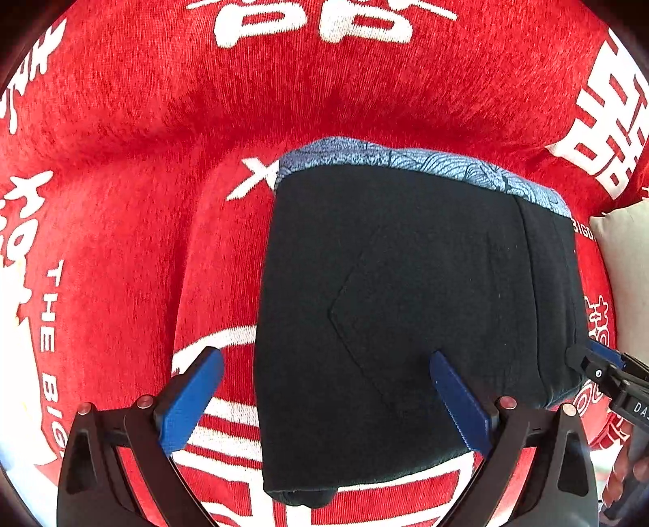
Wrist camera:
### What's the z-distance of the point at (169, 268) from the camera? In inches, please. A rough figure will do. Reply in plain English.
The range from the camera to the point at (169, 268) is 8 in.

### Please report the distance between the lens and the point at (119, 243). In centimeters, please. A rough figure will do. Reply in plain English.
The distance from the camera to the point at (119, 243) is 19 cm.

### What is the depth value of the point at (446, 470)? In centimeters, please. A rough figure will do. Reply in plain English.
The distance from the camera to the point at (446, 470) is 14 cm.

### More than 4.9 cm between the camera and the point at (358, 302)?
yep

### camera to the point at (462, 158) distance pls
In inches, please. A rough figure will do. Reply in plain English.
The camera sees the point at (462, 158) at a depth of 6 in.

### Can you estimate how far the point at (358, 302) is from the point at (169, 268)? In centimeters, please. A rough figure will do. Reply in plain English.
The direct distance between the point at (169, 268) and the point at (358, 302) works out to 18 cm.

